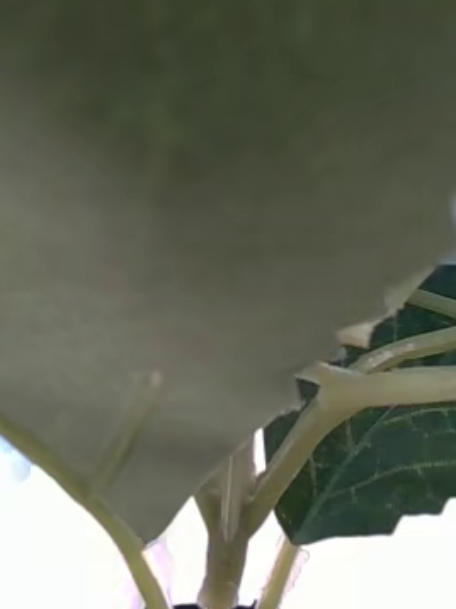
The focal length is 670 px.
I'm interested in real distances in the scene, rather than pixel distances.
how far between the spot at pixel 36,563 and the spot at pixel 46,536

Just about 0.5 inches.

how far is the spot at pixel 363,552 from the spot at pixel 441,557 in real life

About 1.4 inches.

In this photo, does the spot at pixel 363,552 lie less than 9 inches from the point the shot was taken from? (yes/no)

no

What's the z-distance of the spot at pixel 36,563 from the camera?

About 12.7 inches.

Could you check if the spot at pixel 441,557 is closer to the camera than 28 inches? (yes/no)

yes

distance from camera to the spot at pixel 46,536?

It's roughly 12.7 inches from the lens.

